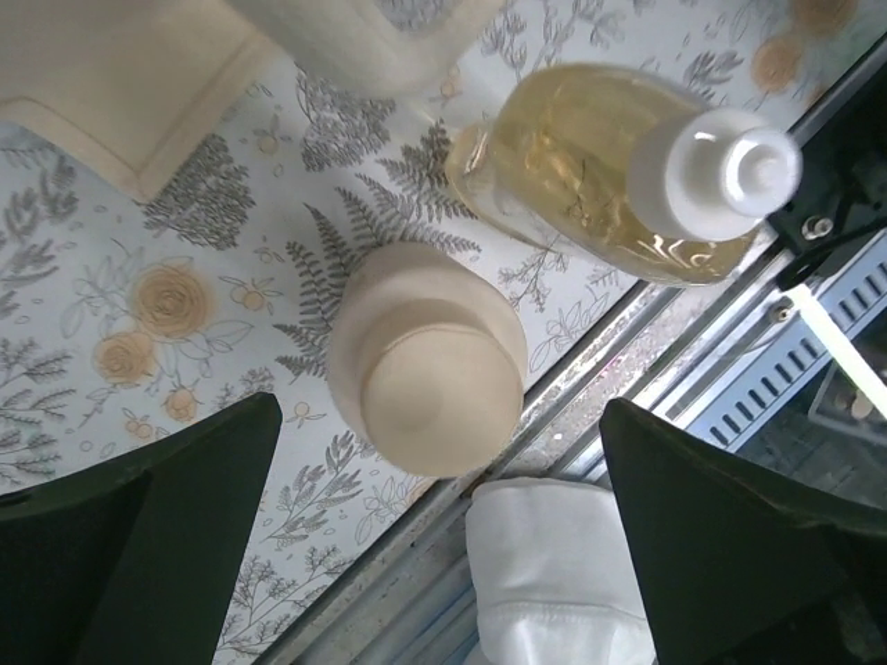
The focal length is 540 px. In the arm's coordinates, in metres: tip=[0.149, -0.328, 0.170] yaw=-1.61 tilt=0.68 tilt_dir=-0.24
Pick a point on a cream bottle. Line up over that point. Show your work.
Cream bottle: at (431, 360)
Spot straight below the gripper: (432, 405)
Gap right in the picture ~ 0.000 m
Gap up in the picture ~ 0.012 m
Picture right, in the arm's axes = (cos(yaw), sin(yaw)) = (cos(-1.61), sin(-1.61)) = (-0.039, -0.999)
Picture up, in the arm's axes = (-sin(yaw), cos(yaw)) = (0.999, -0.039)
Move = gap right * picture right + gap up * picture up = 0.000 * (-0.039, -0.999) + 0.012 * (0.999, -0.039) = (0.012, 0.000) m
New position = tip + move = (0.149, -0.328) + (0.012, 0.000) = (0.161, -0.328) m
Distance to move = sqrt(0.012**2 + 0.000**2) = 0.012 m
Already lined up (within 0.02 m)? 0.012 < 0.02, so yes
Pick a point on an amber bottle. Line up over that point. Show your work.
Amber bottle: at (624, 154)
Spot straight below the gripper: (432, 405)
Gap right in the picture ~ 0.046 m
Gap up in the picture ~ 0.067 m
Picture right, in the arm's axes = (cos(yaw), sin(yaw)) = (cos(-1.61), sin(-1.61)) = (-0.039, -0.999)
Picture up, in the arm's axes = (-sin(yaw), cos(yaw)) = (0.999, -0.039)
Move = gap right * picture right + gap up * picture up = 0.046 * (-0.039, -0.999) + 0.067 * (0.999, -0.039) = (0.065, -0.049) m
New position = tip + move = (0.149, -0.328) + (0.065, -0.049) = (0.214, -0.377) m
Distance to move = sqrt(0.065**2 + (-0.049)**2) = 0.081 m
Already lined up (within 0.02 m)? 0.081 >= 0.02, so no
